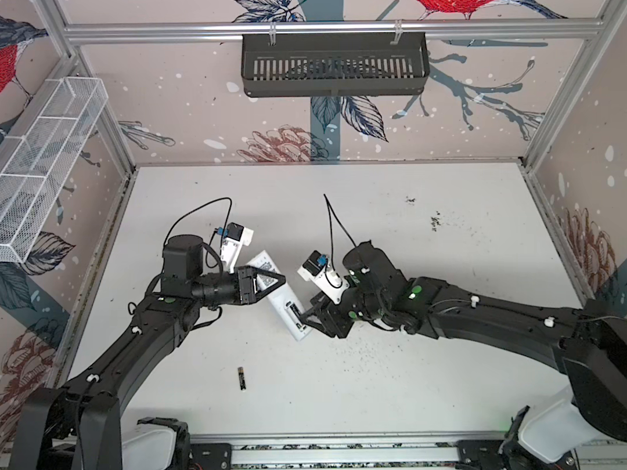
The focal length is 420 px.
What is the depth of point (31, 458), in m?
0.42
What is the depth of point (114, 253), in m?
1.07
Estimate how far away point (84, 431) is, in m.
0.42
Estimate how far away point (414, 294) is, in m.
0.63
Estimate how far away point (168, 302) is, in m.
0.65
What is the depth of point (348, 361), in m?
0.87
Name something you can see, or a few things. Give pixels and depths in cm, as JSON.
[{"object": "white wire mesh basket", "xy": [13, 218], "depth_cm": 73.2}, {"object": "aluminium front rail", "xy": [317, 466], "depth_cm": 76.1}]
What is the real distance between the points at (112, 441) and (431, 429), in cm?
58.7
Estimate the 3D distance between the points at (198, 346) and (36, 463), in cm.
49.6
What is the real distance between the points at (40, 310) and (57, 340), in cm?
10.0
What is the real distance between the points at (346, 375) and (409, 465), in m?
0.19
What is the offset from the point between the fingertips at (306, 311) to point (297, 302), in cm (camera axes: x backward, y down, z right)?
0.7, -2.0, -1.7
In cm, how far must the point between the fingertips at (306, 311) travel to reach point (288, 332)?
5.2
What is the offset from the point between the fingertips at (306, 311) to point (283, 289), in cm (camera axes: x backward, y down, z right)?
1.6, -4.5, -4.4
